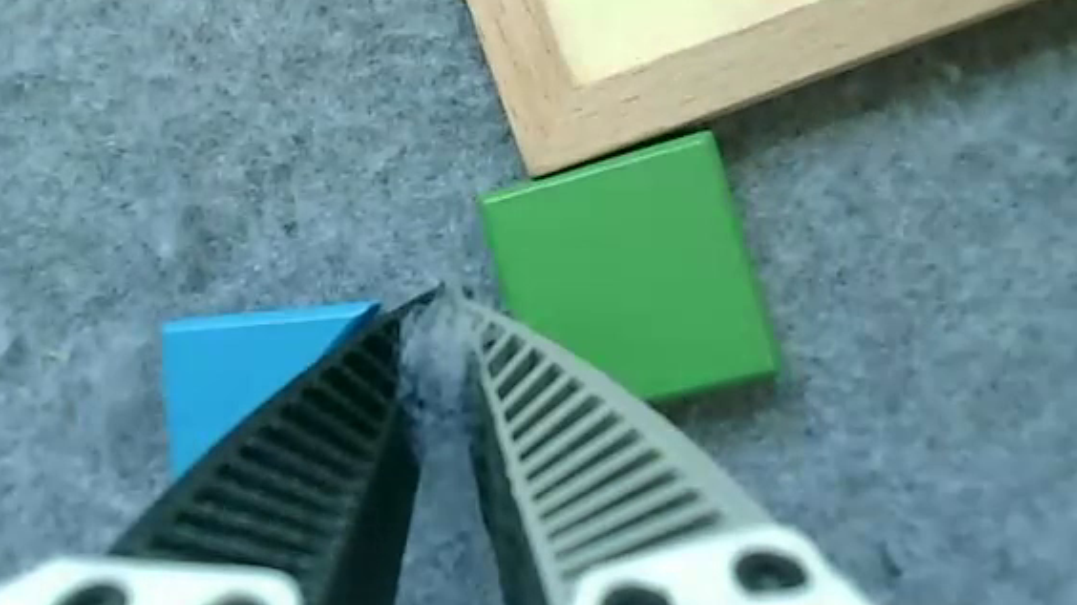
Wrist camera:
Q1. Please work out how wide the green square at (x=633, y=270) is.
A1. 3.3cm

Q2. Could you estimate how far the green square at (x=633, y=270) is from the camera?
A2. 12.0cm

Q3. What's the distance from my viewpoint to the light blue triangle at (x=241, y=369)?
A3. 12.9cm

